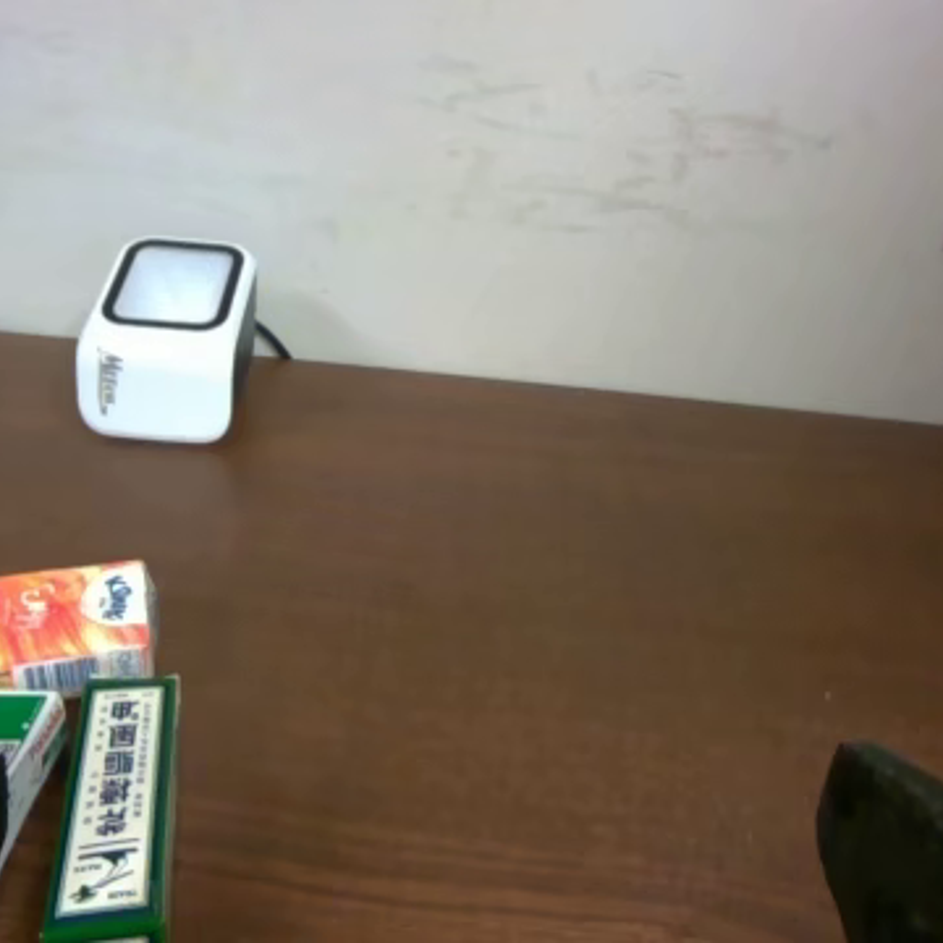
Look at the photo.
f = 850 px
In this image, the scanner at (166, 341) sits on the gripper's left.
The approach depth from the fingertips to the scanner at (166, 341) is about 40 cm.
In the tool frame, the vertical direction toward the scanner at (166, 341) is down.
